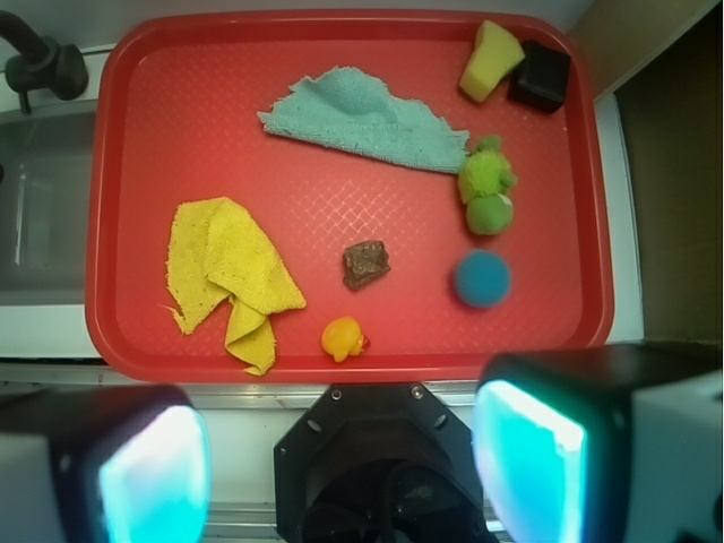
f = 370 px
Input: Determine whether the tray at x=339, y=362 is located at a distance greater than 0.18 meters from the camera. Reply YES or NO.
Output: YES
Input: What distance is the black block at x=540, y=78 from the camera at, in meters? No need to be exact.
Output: 0.29
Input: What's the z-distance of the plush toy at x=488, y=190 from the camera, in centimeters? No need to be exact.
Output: 27
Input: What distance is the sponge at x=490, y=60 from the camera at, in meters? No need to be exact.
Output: 0.29
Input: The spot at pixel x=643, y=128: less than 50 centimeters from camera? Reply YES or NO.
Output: YES
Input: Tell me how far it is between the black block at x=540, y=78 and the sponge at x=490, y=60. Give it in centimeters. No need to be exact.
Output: 4
